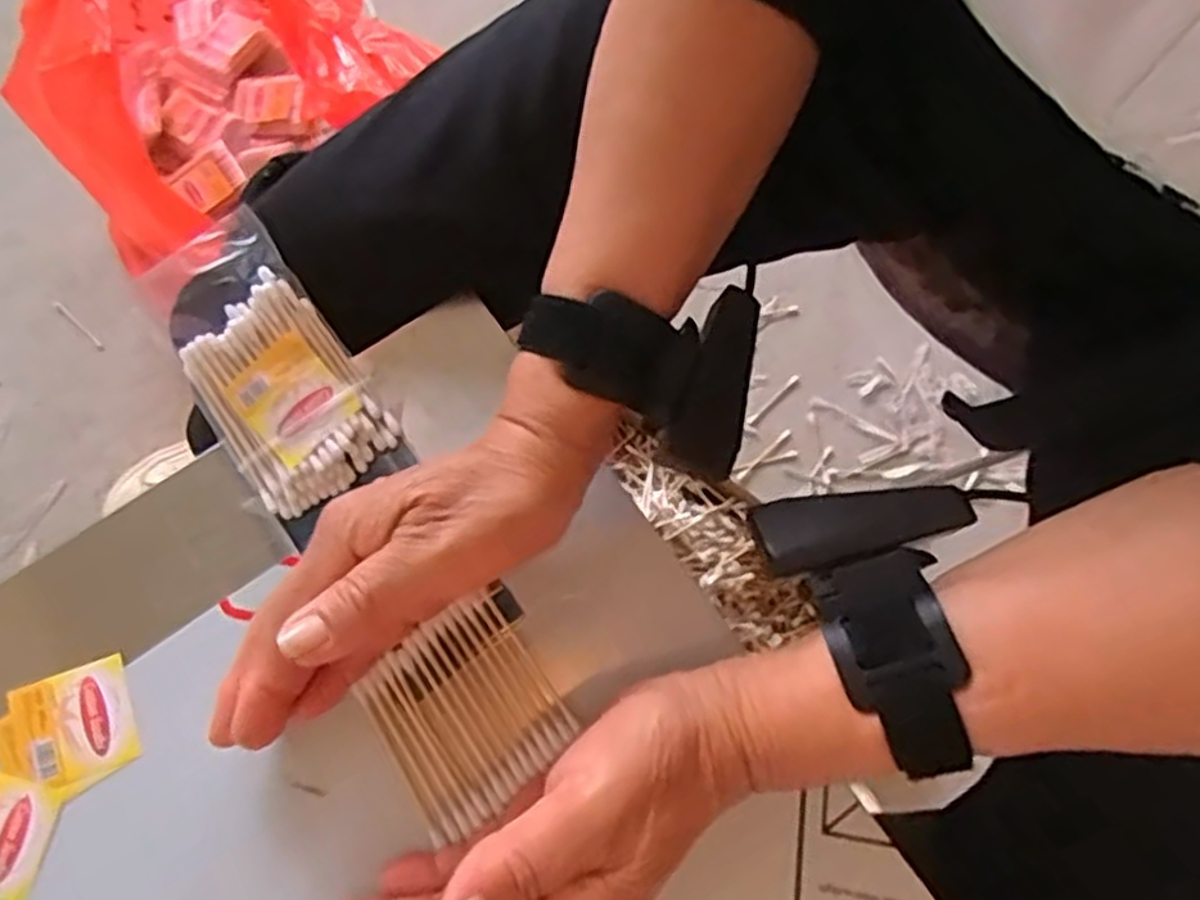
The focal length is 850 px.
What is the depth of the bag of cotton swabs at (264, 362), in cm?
35.7
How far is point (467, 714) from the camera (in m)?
0.326
